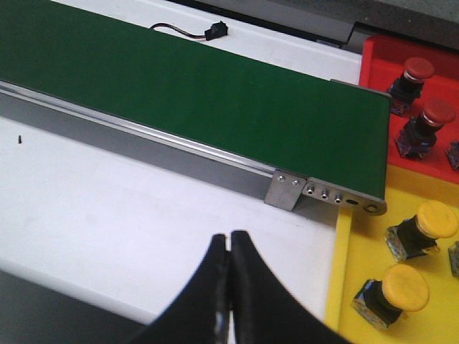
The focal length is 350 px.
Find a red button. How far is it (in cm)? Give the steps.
Pixel: (418, 67)
Endpoints: (405, 68), (434, 68)
Size in the image = 434 − 405 = 29 px
Real size ≈ 3.5 cm
Distance = focal length × real size / size in the image = 350 × 3.5 / 29 = 42.2 cm
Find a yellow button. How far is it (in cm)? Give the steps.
Pixel: (405, 288)
Endpoints: (399, 307), (412, 268)
Size in the image = √((412 − 399)² + (307 − 268)²) = 41 px
Real size ≈ 3.5 cm
Distance = focal length × real size / size in the image = 350 × 3.5 / 41 = 29.9 cm
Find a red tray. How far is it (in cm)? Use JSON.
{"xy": [386, 53], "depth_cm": 56.5}
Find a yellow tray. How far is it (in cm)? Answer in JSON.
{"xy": [362, 257], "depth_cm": 38.0}
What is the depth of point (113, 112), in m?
0.372
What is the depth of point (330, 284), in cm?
33.8
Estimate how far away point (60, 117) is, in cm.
45.3
